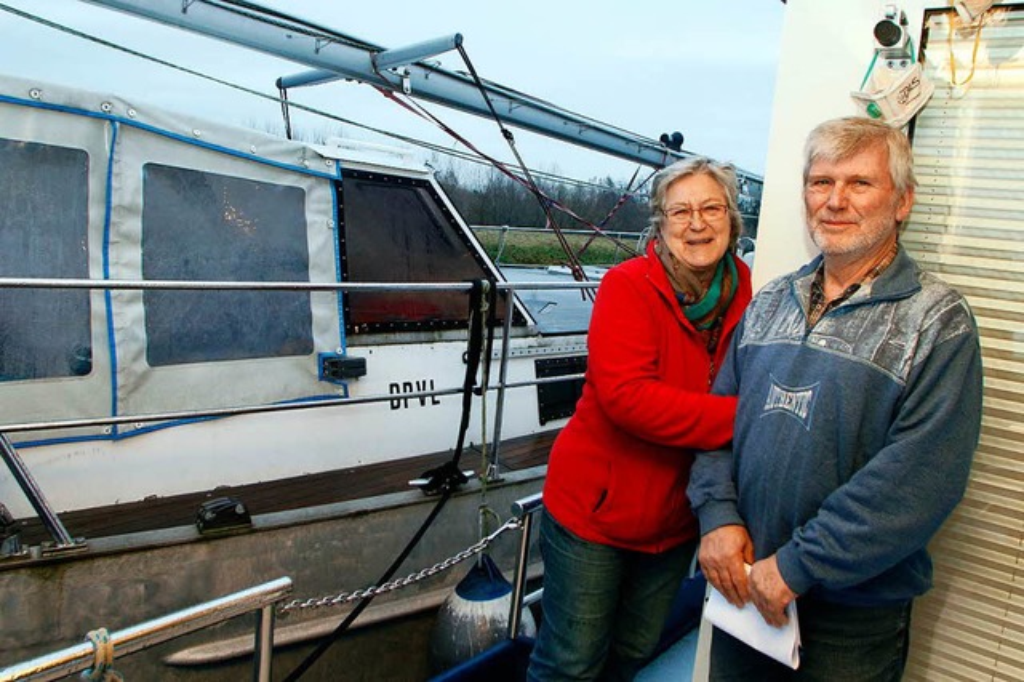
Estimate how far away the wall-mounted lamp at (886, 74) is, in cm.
175.2
